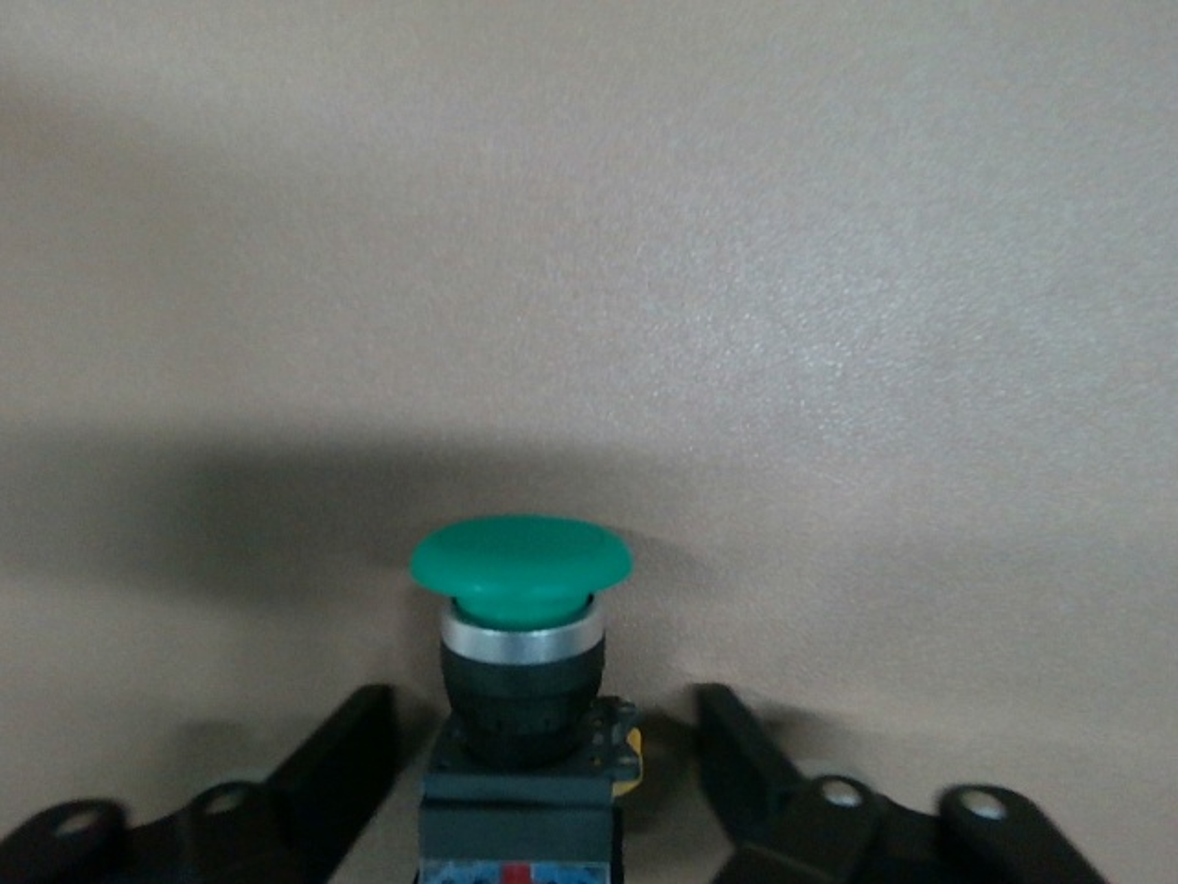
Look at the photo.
The camera sees the green-capped button at a depth of 112mm.
Width-wise, the green-capped button comes in at 36mm.
